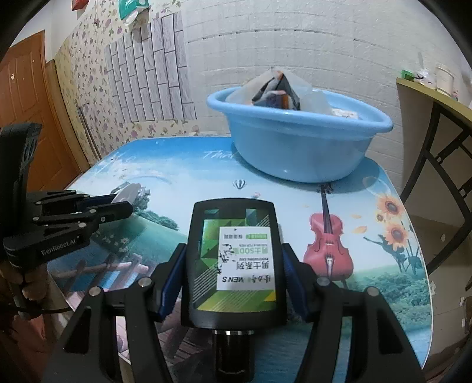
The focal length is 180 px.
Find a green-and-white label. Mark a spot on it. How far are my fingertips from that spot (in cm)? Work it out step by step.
Where the fingertips would meet: at (235, 248), depth ≈ 12.9 cm
Green-and-white label: at (236, 259), depth ≈ 9.9 cm
Ahead = object depth - fingertip depth = 9.9 - 12.9 = -3.0 cm
Right of the fingertips ≈ 0.0 cm
Down from the fingertips ≈ -0.2 cm
Straight-line distance = √(ahead² + right² + down²) = √((-3.0)² + 0.0² + (-0.2)²) = 3.0 cm
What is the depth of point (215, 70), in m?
0.618
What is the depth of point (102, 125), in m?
1.068
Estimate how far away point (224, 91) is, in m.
0.251
